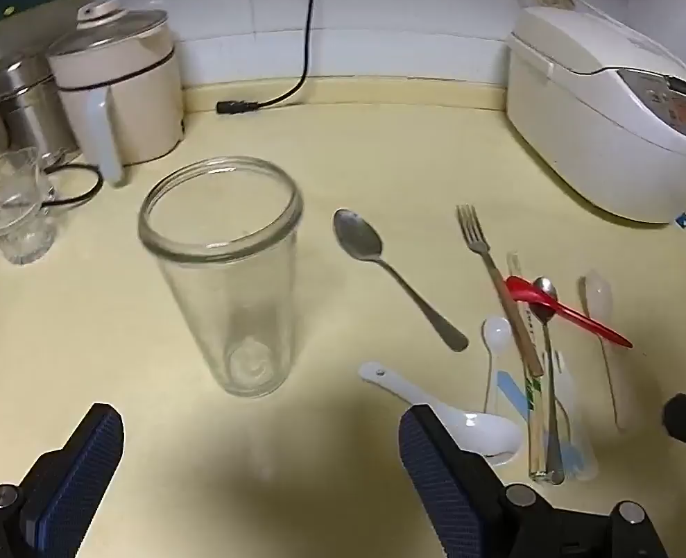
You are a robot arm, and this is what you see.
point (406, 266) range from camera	39.7cm
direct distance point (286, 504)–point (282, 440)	4.6cm
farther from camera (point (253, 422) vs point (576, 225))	Point (576, 225)
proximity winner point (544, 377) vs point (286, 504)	Point (286, 504)
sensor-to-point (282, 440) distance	27.4cm
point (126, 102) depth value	43.3cm
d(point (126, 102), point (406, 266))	37.4cm
